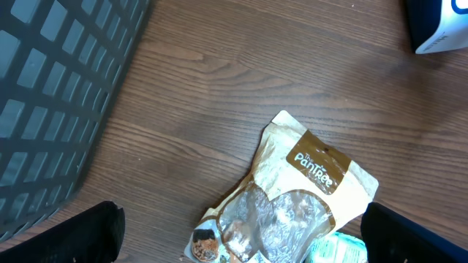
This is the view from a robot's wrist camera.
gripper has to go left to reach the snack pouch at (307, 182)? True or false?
false
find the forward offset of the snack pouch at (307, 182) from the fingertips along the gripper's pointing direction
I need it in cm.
16.0 centimetres
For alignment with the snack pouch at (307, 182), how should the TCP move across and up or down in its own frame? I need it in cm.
right 8.8 centimetres / down 10.9 centimetres
